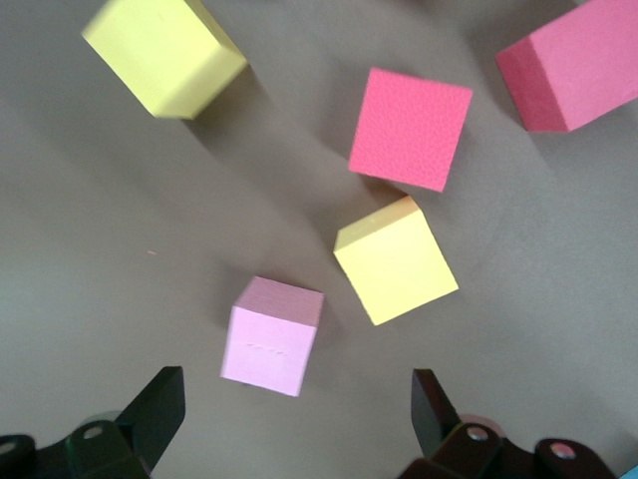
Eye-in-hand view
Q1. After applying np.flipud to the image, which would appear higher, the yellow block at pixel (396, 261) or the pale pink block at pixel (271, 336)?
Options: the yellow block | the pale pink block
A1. the pale pink block

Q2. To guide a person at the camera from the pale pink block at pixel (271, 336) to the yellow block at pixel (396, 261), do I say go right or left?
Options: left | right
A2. right

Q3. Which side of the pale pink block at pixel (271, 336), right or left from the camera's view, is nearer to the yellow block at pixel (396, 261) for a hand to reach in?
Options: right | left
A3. right

